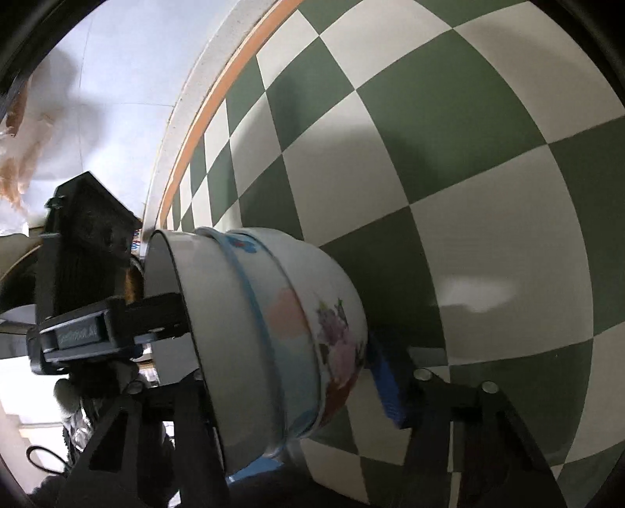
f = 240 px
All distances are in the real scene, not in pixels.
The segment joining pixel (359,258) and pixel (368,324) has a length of 37 millimeters.
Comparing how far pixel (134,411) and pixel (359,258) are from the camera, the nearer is pixel (134,411).
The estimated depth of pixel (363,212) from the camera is 123 millimeters.
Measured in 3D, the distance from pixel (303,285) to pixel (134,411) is 77 millimeters.
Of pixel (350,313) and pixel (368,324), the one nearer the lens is pixel (350,313).
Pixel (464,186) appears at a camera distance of 83 millimeters.
